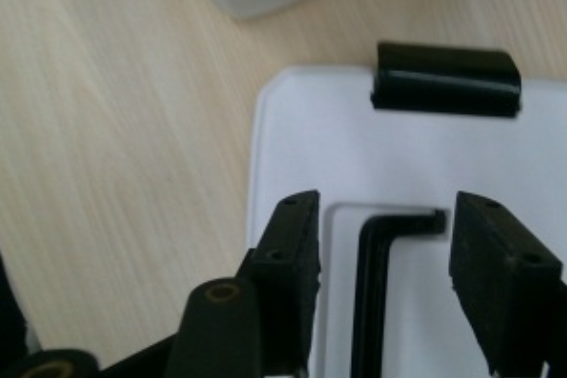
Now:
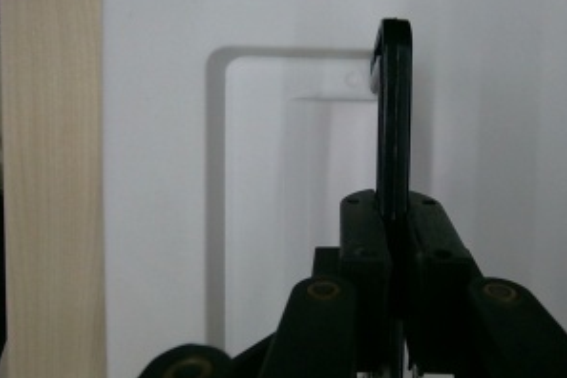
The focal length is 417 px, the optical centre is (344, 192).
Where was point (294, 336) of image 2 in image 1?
on the gripper
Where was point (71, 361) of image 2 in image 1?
[38, 139]
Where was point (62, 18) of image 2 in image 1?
out of view
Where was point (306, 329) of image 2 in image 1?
on the gripper
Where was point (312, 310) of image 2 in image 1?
on the gripper
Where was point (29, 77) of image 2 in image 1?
out of view
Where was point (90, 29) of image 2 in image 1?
out of view
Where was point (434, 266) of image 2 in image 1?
on the gripper
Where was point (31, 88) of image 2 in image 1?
out of view
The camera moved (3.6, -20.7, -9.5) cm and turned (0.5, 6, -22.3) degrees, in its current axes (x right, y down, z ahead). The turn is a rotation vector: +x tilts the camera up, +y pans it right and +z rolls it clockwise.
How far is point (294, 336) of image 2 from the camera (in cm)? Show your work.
In image 1: it moves with the camera, so can't triangulate
Depth ~ 6.0 cm
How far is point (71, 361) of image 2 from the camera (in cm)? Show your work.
In image 1: (38, 139)
Lens distortion: small
Corrected for the turn = (38, 139) rotated by (-0.5, -6, 22.3) degrees = (15, 8)
Shift in y = 8 - 361 = -353 px
Pixels from centre = 8 - 192 = -184 px
Depth = (focal length * move down - pixels from centre * move ahead) / shift = (417 * (-20.7) - (-184) * (-9.5)) / (-353) = (-8631.9 - 1748) / (-353) = -10379.9 / (-353) = 29.4 cm
